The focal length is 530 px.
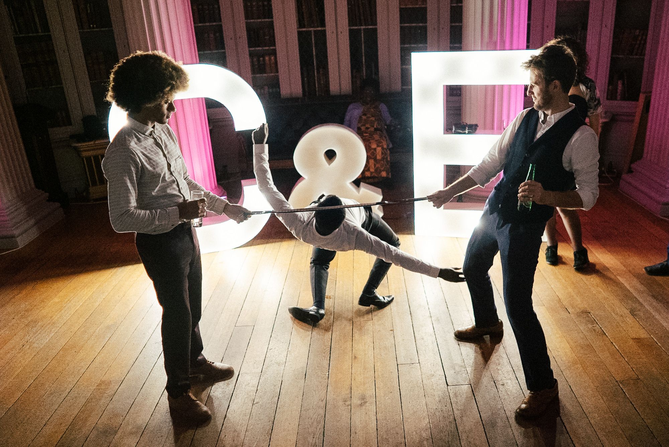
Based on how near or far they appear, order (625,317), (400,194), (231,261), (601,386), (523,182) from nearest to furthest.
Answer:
(523,182), (601,386), (625,317), (231,261), (400,194)

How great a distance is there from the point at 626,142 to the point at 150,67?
17.5ft

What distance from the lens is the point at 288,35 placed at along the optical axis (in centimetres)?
689

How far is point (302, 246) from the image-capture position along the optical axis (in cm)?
443

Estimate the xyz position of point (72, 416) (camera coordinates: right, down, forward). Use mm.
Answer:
(-1228, 904, 2504)

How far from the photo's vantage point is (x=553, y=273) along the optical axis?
362 centimetres

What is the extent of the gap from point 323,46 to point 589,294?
4.95 meters

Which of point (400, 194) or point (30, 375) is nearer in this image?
point (30, 375)

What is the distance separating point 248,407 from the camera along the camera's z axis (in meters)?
2.49

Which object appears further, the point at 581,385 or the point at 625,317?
the point at 625,317

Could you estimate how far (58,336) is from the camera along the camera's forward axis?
324 cm

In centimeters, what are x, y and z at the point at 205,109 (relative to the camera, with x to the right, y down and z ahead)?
(-120, -106, 498)

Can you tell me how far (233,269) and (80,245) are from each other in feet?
5.53

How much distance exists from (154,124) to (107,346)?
1.55 m

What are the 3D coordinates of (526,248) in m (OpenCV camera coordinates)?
(0.78, 0.10, 2.17)

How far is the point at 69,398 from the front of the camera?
2.63 m

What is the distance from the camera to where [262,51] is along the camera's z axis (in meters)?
7.06

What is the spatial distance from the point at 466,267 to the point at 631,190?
10.7 ft

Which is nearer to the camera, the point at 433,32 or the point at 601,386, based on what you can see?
the point at 601,386

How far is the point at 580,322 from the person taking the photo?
118 inches

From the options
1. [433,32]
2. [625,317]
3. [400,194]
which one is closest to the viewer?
[625,317]

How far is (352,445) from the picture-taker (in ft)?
7.23

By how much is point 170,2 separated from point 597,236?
12.9 ft
